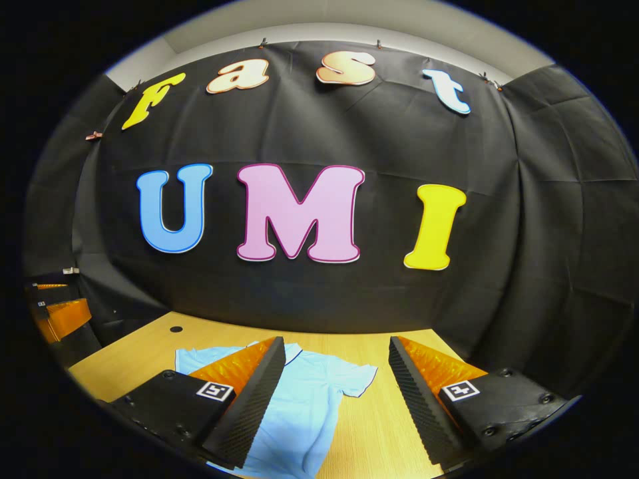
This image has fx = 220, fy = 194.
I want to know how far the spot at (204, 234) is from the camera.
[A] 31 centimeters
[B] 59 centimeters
[B] 59 centimeters
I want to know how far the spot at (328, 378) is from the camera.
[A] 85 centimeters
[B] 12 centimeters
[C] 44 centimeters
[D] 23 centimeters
[C] 44 centimeters
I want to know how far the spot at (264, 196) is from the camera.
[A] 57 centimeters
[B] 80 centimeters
[A] 57 centimeters
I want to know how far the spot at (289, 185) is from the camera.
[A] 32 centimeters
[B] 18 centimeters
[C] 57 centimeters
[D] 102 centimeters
[C] 57 centimeters
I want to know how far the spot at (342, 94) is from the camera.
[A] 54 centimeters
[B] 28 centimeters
[A] 54 centimeters
